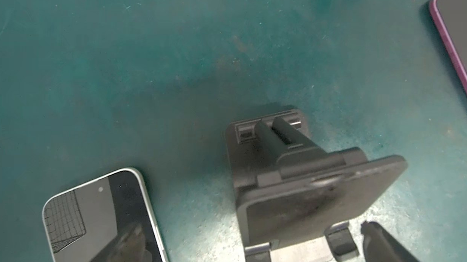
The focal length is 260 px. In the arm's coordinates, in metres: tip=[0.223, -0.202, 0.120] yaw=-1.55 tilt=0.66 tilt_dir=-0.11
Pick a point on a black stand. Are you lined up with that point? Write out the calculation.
Black stand: at (309, 190)
Spot straight below the gripper: (246, 230)
Gap right in the picture ≈ 0.021 m
Gap up in the picture ≈ 0.017 m
Picture right, in the arm's axes = (cos(yaw), sin(yaw)) = (cos(-1.55), sin(-1.55)) = (0.021, -1.000)
Picture up, in the arm's axes = (-sin(yaw), cos(yaw)) = (1.000, 0.021)
Move = gap right * picture right + gap up * picture up = 0.021 * (0.021, -1.000) + 0.017 * (1.000, 0.021) = (0.017, -0.021) m
Goal = tip + move = (0.223, -0.202) + (0.017, -0.021) = (0.240, -0.223) m
Distance to move = sqrt(0.017^2 + (-0.021)^2) = 0.027 m
Lined up (within 0.02 m)? 0.027 >= 0.02, so no
